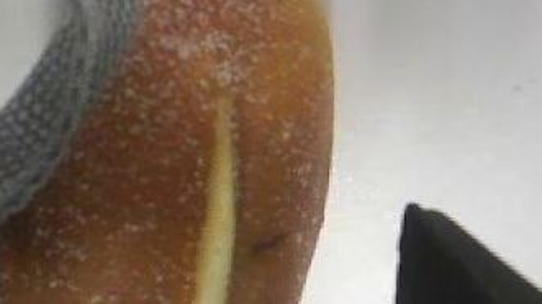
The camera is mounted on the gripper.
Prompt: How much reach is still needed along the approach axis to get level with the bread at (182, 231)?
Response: 0.009 meters

